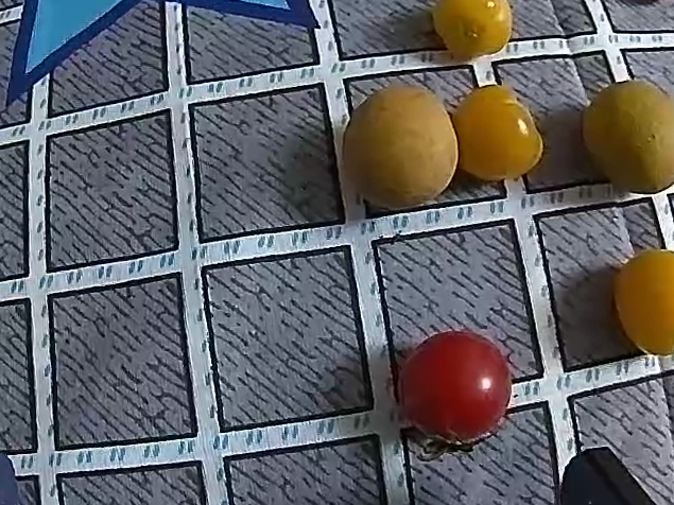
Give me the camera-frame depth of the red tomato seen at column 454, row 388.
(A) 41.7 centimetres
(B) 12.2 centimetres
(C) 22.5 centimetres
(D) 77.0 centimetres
B
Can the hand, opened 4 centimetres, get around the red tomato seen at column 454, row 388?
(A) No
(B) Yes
B
